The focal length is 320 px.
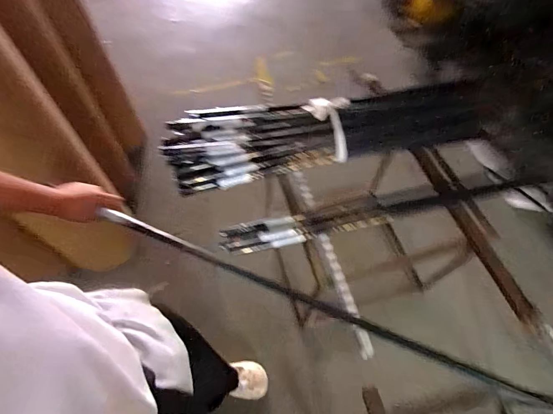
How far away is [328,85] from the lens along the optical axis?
80.69 inches

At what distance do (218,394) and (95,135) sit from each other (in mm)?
1053

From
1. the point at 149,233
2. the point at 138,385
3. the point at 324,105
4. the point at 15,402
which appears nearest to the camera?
the point at 15,402

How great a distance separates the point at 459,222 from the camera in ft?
2.935

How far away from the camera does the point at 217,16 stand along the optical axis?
86.86 inches

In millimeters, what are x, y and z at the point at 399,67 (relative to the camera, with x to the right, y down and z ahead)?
(751, -850, 1982)

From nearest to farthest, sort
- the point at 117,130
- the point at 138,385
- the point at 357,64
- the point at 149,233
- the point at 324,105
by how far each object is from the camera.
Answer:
the point at 138,385
the point at 149,233
the point at 324,105
the point at 117,130
the point at 357,64

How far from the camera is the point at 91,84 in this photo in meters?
1.192

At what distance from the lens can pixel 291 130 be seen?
0.901 meters

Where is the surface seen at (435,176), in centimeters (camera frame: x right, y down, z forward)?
(46.8, -8.9, 95.4)

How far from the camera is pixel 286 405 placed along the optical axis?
1.155 metres

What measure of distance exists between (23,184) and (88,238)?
849mm

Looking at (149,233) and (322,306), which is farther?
(149,233)

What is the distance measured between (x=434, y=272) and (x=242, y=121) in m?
0.840

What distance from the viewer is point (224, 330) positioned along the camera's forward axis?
1.347 m

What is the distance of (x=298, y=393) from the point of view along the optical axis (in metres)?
1.183

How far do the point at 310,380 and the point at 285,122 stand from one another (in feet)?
3.087

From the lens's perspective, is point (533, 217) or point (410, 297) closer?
point (410, 297)

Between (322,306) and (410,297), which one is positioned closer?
(322,306)

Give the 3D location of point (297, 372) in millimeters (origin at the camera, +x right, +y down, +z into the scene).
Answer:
(78, 627, 1230)

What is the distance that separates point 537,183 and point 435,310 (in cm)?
76.9

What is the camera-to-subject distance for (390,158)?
50.17 inches

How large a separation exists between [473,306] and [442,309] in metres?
0.107
